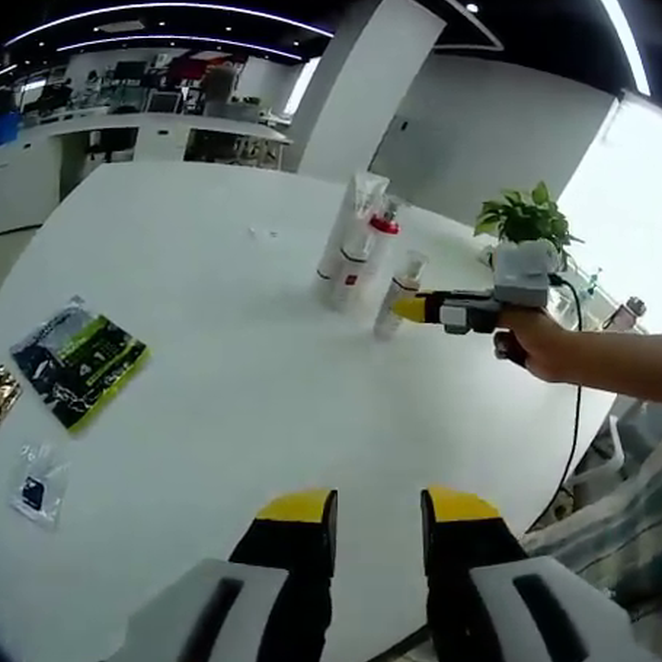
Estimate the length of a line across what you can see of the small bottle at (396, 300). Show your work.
Real size ≈ 12.4 cm
Edge pixels: (378, 337), (420, 253)
Apparent size = √((420 − 378)² + (337 − 253)²) = 94 px
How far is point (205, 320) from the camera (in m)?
0.30
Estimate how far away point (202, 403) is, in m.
0.23
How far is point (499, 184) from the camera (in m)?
2.33
